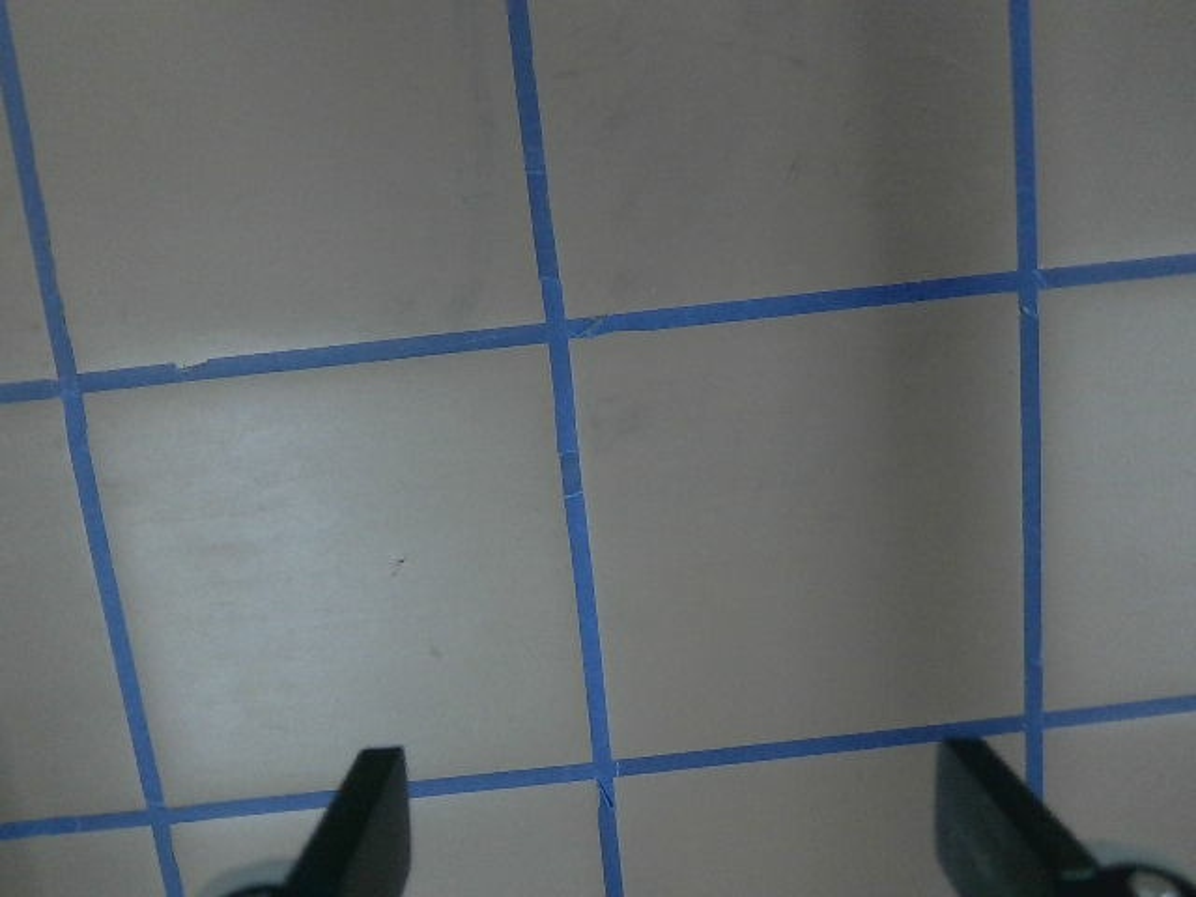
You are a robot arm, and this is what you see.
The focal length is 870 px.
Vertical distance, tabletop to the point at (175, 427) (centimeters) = 0.0
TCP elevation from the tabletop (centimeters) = 29.8
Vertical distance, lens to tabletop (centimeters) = 44.5
